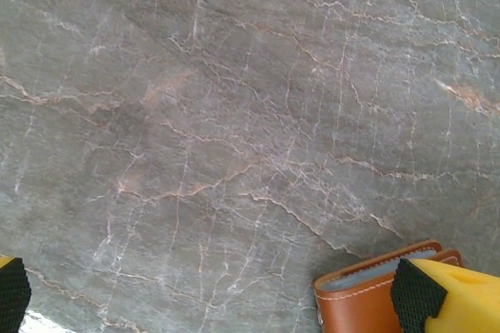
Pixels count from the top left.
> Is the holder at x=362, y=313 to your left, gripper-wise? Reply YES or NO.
NO.
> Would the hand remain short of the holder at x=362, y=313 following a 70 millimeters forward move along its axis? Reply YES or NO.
NO.
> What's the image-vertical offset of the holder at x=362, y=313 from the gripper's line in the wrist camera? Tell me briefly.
72 millimeters down in the tool frame.
